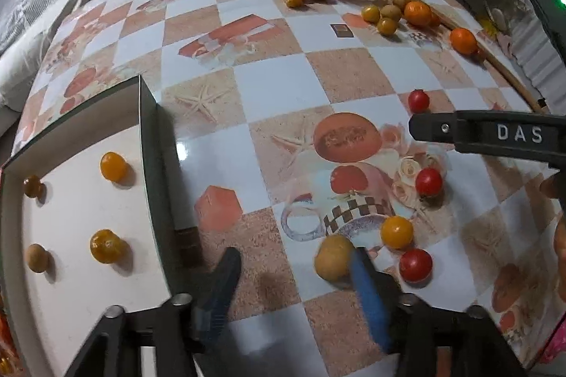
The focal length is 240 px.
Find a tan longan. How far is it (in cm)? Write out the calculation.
Pixel: (330, 256)
Endpoints: (329, 282), (337, 233)
Apparent span = √((337 − 329)² + (282 − 233)²) = 50 px
Real span ≈ 2.9 cm
Distance from the camera = focal length × real span ÷ apparent span = 240 × 2.9 ÷ 50 = 13.9 cm
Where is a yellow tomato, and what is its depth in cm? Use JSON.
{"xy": [396, 232], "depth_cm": 14.0}
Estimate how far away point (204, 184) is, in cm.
15.5
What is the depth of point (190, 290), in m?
0.134
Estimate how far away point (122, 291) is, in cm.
12.4
